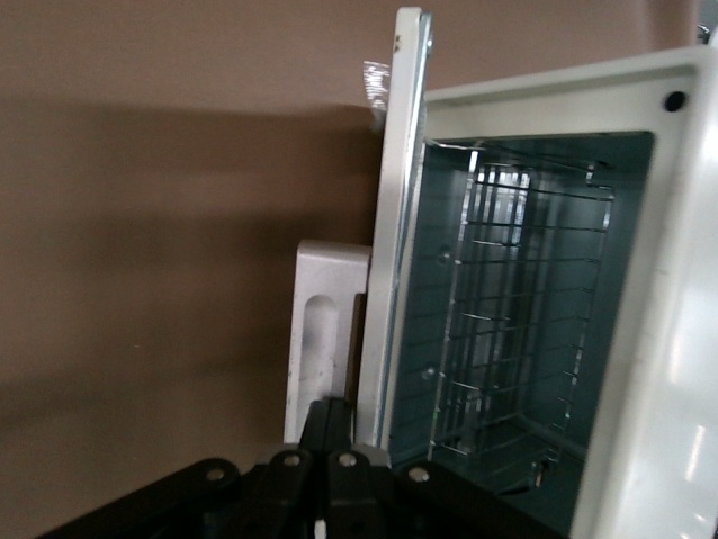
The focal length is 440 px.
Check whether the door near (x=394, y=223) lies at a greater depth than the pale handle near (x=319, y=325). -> No.
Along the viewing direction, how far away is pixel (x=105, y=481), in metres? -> Approximately 0.254 m.
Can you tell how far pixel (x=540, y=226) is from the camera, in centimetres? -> Approximately 42.4 cm.
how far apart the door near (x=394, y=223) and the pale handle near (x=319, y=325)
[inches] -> Approximately 2.0 in.
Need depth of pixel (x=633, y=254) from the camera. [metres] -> Approximately 0.166 m.
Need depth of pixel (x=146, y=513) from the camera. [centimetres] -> Approximately 8.7 cm.
